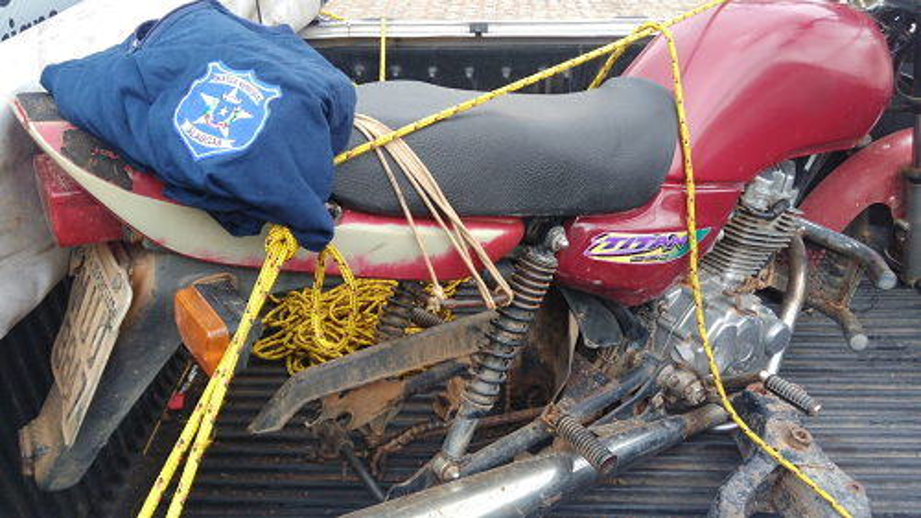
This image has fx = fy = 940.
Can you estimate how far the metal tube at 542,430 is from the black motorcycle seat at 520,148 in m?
~0.43 m
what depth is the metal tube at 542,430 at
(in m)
~1.34 m
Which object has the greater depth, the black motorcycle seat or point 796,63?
Point 796,63
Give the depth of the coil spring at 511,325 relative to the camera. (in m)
~1.23 m
